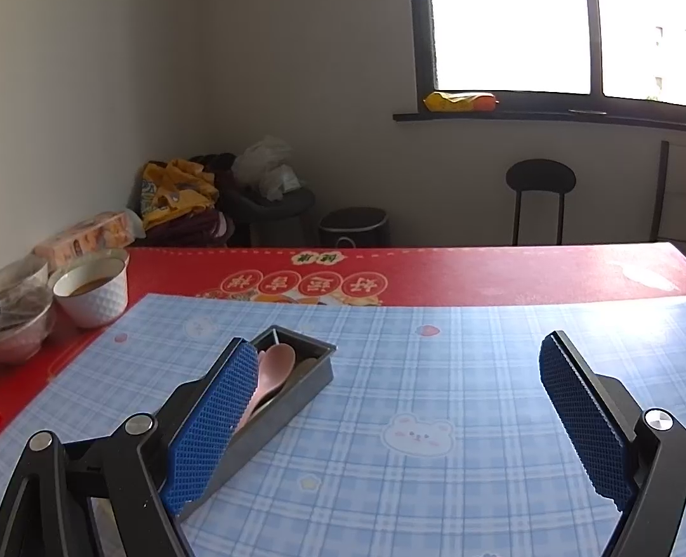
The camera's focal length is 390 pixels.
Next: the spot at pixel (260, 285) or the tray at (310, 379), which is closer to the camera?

the tray at (310, 379)

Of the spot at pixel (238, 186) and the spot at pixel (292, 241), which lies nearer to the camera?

the spot at pixel (238, 186)

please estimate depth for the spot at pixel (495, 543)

~22.4cm

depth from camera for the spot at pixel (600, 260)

~57.3cm

